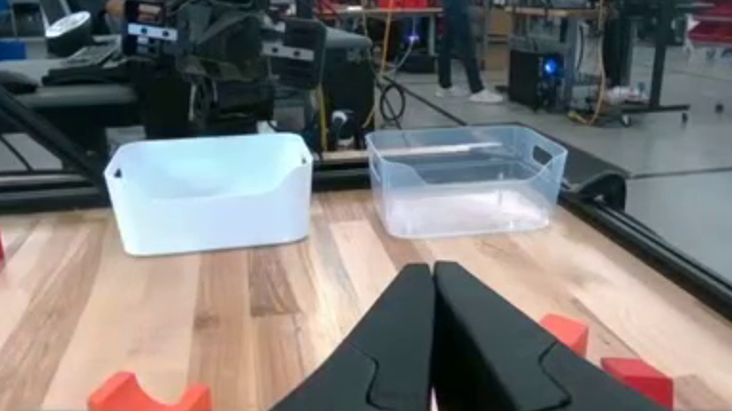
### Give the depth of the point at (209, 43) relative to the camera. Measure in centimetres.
52.3

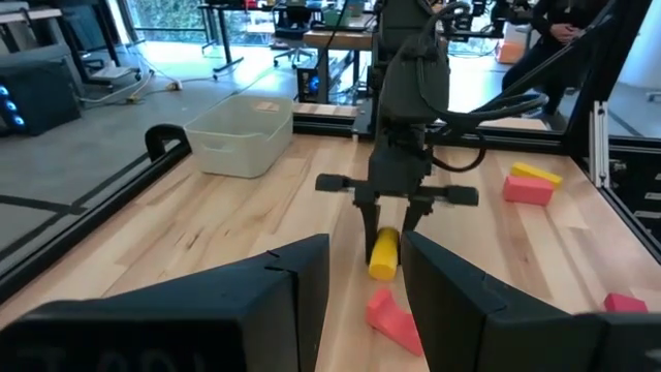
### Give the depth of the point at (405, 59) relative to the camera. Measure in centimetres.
30.3

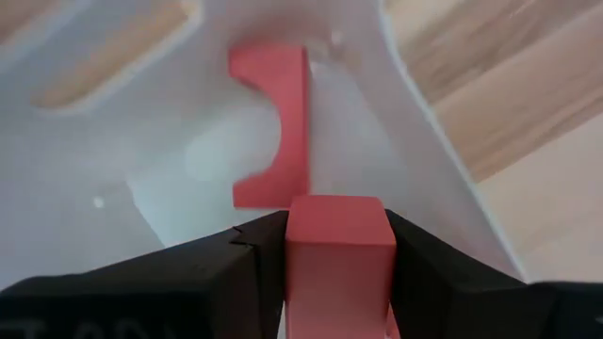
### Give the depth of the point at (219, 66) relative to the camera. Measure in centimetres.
15.3

